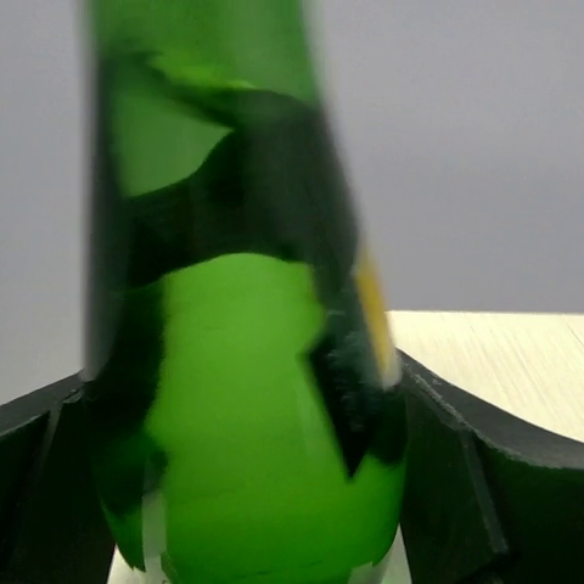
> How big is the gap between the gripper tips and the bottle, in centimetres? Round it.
7
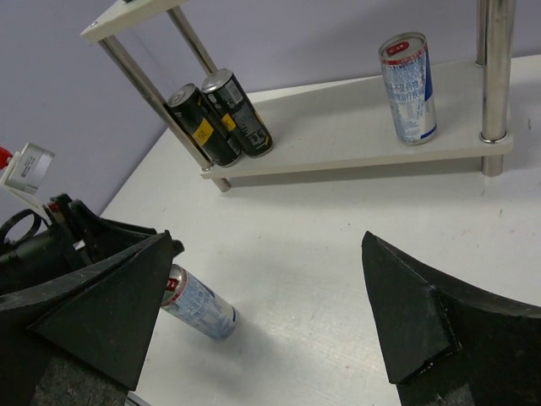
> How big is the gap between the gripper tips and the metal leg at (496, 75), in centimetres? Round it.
33
